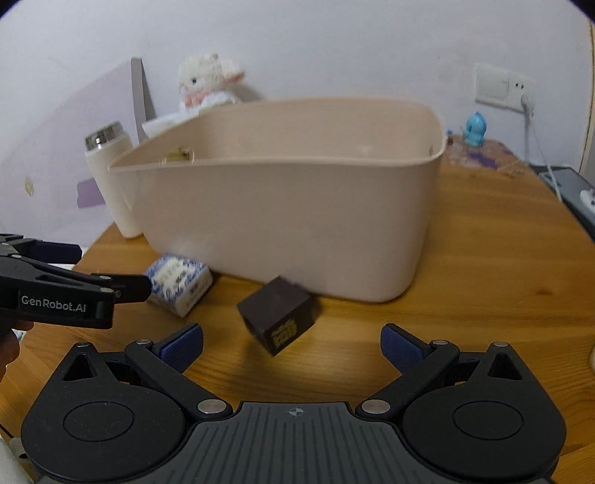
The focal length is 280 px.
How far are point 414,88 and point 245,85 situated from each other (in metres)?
0.361

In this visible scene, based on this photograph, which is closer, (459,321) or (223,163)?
(223,163)

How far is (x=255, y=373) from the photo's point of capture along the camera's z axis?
6.77 inches

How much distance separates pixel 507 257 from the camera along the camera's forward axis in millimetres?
213

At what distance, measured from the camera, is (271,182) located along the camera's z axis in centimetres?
14.0

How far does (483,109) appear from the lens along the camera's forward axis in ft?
1.428

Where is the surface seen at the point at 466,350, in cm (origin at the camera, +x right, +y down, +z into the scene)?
(11.6, 6.1, 15.8)

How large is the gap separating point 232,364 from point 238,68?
0.500m

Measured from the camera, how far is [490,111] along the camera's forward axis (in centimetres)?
43.3

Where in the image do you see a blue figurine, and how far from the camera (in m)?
[475,129], 0.409 m

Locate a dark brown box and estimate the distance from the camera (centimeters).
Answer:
(281, 318), 16.5 centimeters

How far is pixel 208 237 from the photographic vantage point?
0.653 feet

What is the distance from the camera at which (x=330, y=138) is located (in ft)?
0.989

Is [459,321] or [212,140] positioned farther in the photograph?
[212,140]

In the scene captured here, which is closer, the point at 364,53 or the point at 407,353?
the point at 407,353

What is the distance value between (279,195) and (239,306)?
77 millimetres

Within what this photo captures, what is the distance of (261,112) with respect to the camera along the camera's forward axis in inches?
12.19

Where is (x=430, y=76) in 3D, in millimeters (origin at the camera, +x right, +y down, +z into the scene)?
(271, -375, 427)

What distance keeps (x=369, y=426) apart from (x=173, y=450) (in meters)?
0.041
